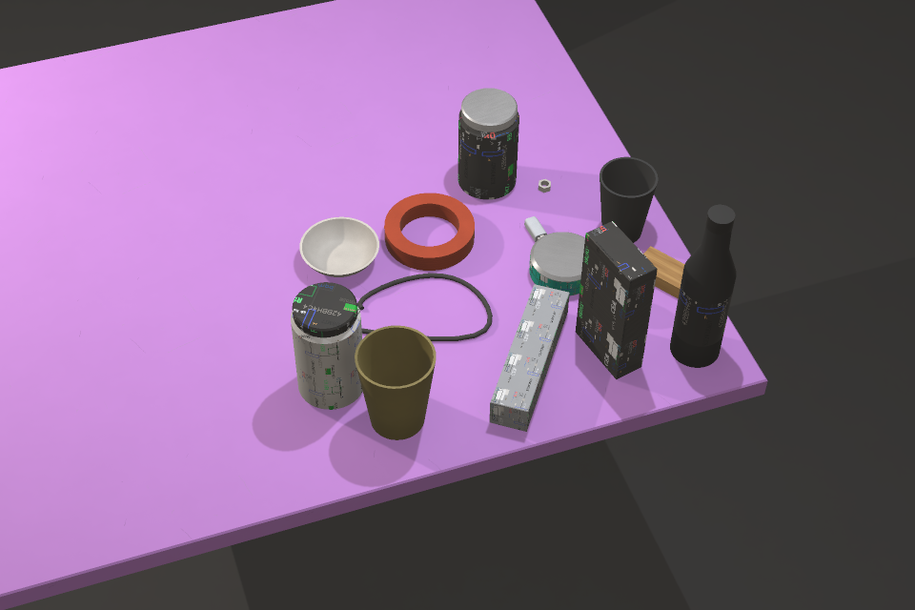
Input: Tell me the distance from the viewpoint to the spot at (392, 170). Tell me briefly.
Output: The depth of the spot at (392, 170) is 2.03 metres.
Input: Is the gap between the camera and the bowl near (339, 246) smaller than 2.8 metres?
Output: yep
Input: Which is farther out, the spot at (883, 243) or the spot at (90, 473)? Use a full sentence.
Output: Between the spot at (90, 473) and the spot at (883, 243), the one that lies farther from the camera is the spot at (883, 243).
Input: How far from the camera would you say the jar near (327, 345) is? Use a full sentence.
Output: The z-distance from the camera to the jar near (327, 345) is 1.67 metres.
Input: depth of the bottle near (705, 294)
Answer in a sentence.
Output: The distance between the camera and the bottle near (705, 294) comes out to 1.71 metres.
